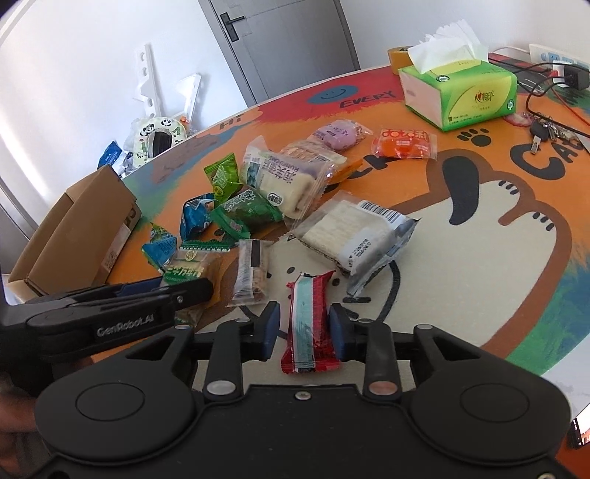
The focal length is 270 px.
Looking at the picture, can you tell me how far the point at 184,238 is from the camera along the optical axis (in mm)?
264

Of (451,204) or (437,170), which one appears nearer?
(451,204)

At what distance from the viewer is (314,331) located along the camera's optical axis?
12.9 centimetres

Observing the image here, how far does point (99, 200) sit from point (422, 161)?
0.380 m

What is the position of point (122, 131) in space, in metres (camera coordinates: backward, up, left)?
(-1.649, 0.846, 1.379)

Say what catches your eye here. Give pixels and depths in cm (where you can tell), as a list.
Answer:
- green tissue box (457, 92): 22.7 cm
- clear wafer pack (350, 236)

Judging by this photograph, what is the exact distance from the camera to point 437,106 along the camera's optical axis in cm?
24.7

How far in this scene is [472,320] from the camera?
136 millimetres

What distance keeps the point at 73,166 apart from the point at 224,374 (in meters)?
2.634

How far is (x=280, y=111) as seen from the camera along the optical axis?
1.510ft

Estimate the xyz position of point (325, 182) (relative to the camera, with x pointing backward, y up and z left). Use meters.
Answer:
(-0.222, 0.049, -0.018)

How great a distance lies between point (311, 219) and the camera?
0.203 m

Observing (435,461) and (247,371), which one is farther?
(247,371)

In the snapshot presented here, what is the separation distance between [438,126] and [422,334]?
27.3cm

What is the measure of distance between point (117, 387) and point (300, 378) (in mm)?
115

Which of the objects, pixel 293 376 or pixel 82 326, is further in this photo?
pixel 293 376

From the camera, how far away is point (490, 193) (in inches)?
7.50

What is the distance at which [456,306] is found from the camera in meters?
0.146
